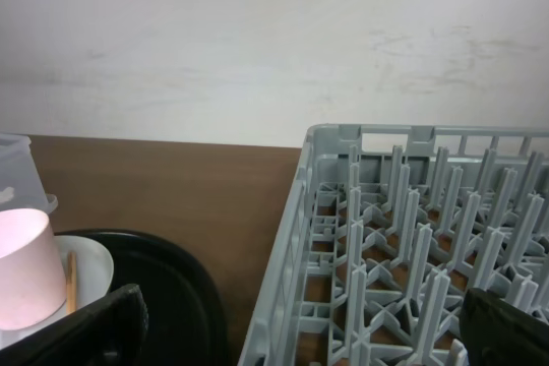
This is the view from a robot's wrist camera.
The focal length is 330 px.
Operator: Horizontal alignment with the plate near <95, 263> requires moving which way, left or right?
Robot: left
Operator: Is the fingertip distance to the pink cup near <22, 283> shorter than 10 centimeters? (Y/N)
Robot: N
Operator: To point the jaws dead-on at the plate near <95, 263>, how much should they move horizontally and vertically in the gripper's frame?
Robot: 219 millimeters to the left; 151 millimeters down
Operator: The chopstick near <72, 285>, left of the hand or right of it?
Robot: left
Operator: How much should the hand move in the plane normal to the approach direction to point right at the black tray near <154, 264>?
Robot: 162 millimeters to the left; 160 millimeters down
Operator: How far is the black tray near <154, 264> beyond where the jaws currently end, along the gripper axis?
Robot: roughly 215 millimeters
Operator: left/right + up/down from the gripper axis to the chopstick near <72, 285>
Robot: 219 millimeters to the left; 148 millimeters down
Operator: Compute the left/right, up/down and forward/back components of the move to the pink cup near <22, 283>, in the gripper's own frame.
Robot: 218 millimeters to the left; 107 millimeters down; 126 millimeters forward
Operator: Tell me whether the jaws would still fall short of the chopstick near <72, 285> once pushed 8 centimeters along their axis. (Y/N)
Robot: Y
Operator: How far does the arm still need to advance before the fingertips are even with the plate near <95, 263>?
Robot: roughly 205 millimeters
